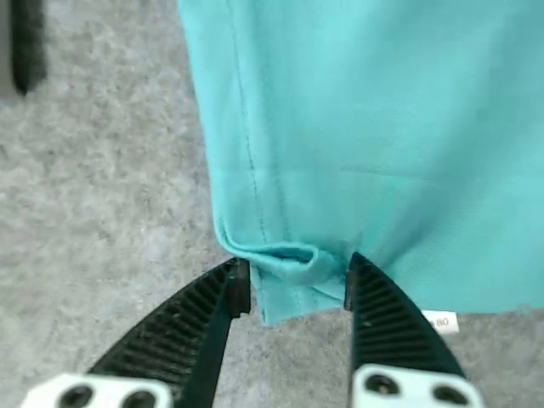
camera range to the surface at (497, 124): 10.9 cm
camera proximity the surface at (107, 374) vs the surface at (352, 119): the surface at (107, 374)
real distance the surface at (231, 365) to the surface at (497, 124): 12.4 cm
